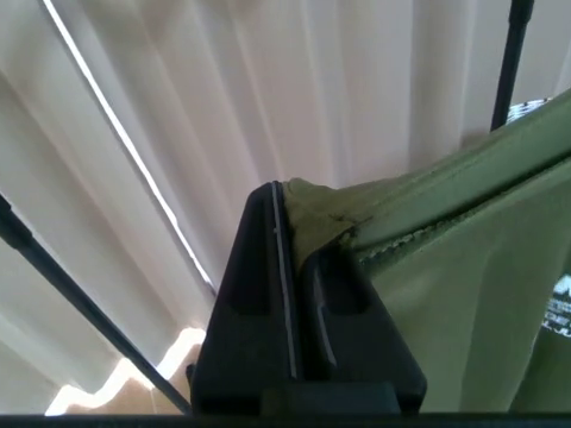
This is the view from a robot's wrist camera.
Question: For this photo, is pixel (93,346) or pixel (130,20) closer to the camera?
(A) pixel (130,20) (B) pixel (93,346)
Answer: (A) pixel (130,20)

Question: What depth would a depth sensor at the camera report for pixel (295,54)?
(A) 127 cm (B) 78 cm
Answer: (B) 78 cm

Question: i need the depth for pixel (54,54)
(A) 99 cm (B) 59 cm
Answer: (B) 59 cm

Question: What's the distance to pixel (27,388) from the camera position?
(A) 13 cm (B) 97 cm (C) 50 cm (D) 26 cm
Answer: (B) 97 cm

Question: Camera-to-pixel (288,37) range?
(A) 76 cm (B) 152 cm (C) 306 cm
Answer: (A) 76 cm

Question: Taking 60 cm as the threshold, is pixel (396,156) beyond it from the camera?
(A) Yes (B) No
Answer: (A) Yes

